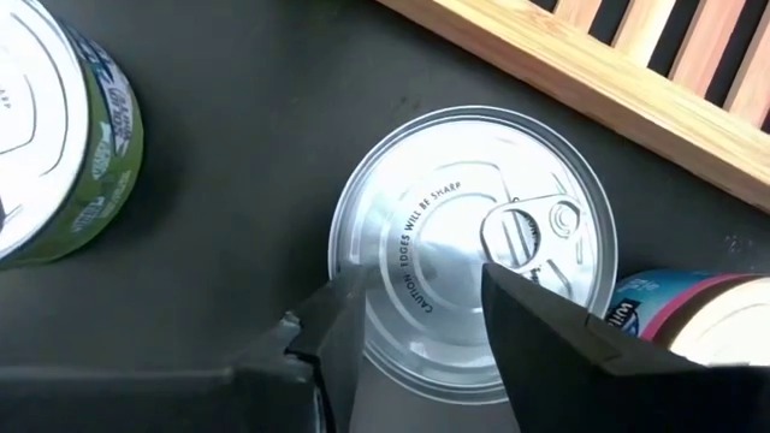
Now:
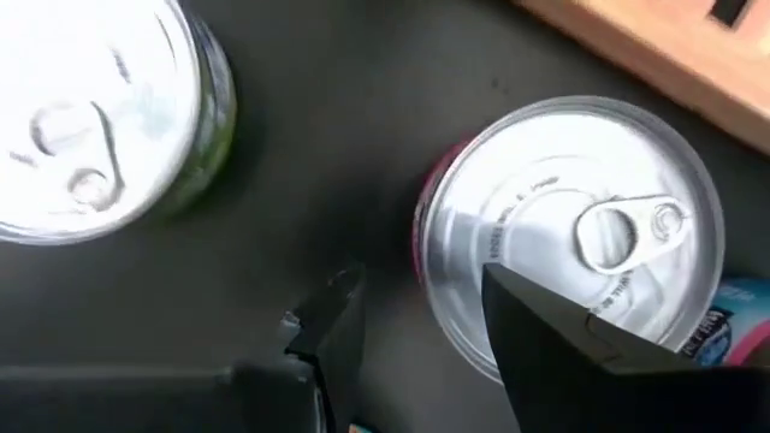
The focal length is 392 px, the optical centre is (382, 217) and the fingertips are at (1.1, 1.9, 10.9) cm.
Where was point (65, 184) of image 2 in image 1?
out of view
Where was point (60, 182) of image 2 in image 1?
out of view
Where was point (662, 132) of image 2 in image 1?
[545, 135]
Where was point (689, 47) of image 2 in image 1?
[570, 58]
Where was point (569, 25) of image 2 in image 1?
[467, 43]
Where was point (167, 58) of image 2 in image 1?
[53, 83]
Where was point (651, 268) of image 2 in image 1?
[557, 265]
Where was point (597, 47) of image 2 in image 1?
[494, 62]
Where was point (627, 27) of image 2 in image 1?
[515, 42]
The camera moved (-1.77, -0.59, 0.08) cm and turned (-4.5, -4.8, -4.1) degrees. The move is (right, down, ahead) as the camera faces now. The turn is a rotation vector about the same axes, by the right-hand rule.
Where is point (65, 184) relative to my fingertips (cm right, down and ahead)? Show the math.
Match in image 1: out of view, so can't triangulate
Depth by eye: about 10.9 cm
Right of the camera: about -9.0 cm
Down from the camera: about -0.9 cm
Offset = (right, down, depth) - fingertips = (-9.0, -0.9, 10.9) - (1.1, 1.9, 10.9) = (-10.1, -2.8, 0.0) cm
Between the fingers? no
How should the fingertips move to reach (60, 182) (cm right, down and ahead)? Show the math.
Match in image 1: out of view, so can't triangulate
Depth by eye: about 10.9 cm
Right of the camera = (x - centre x) * depth / focal length = (60 - 382) * 10.9 / 392 = -9.0 cm
Down from the camera = (y - centre y) * depth / focal length = (182 - 217) * 10.9 / 392 = -1.0 cm
Offset = (right, down, depth) - fingertips = (-9.0, -1.0, 10.9) - (1.1, 1.9, 10.9) = (-10.1, -2.9, 0.0) cm
Between the fingers? no
